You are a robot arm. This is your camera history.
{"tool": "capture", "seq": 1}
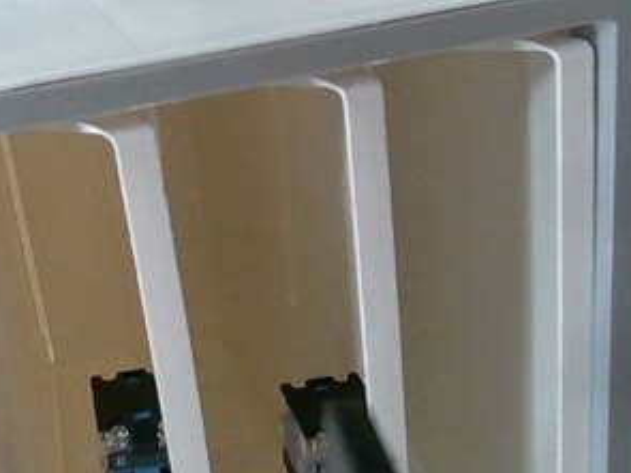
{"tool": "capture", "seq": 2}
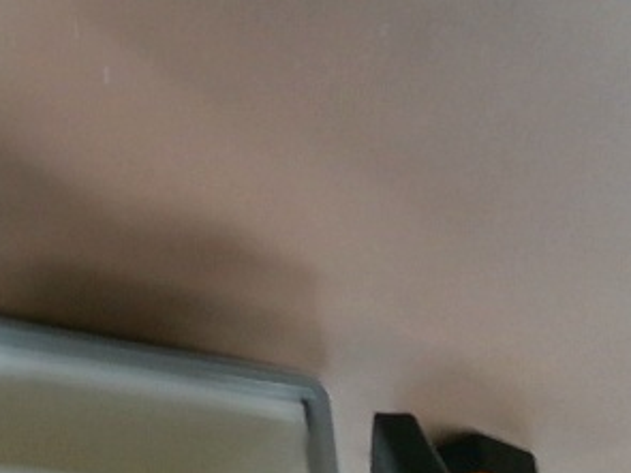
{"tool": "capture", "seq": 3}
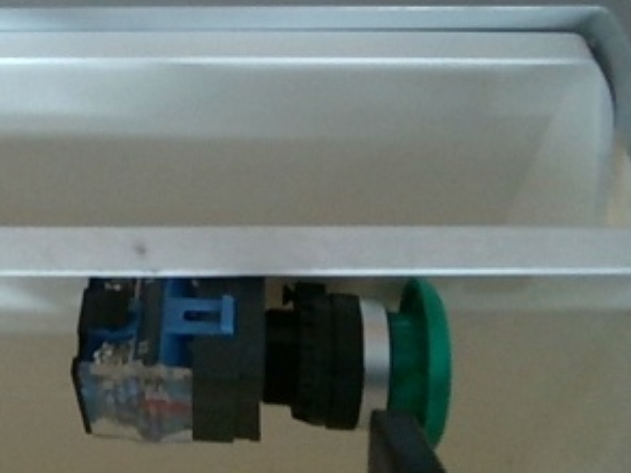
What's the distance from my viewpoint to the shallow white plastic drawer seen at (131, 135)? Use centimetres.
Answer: About 24.0 centimetres.
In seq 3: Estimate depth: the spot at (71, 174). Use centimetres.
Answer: About 25.2 centimetres.
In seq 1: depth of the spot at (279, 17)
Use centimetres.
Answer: About 24.5 centimetres.
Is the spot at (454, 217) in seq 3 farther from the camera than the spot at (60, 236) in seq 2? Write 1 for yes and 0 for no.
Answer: 0
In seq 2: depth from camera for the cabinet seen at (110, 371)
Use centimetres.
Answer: About 49.2 centimetres.
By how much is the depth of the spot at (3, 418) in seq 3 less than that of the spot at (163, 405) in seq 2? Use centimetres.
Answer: 29.7 centimetres.
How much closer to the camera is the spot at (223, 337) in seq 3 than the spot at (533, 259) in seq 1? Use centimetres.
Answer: 13.3 centimetres.
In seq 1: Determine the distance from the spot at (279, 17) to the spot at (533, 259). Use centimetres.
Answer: About 12.8 centimetres.
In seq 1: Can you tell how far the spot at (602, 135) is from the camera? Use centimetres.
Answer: About 26.9 centimetres.
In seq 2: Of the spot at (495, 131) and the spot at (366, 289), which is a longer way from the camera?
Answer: The spot at (366, 289).
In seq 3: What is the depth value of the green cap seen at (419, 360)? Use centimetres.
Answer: About 18.1 centimetres.
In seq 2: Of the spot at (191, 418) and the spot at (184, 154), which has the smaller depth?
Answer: The spot at (184, 154).
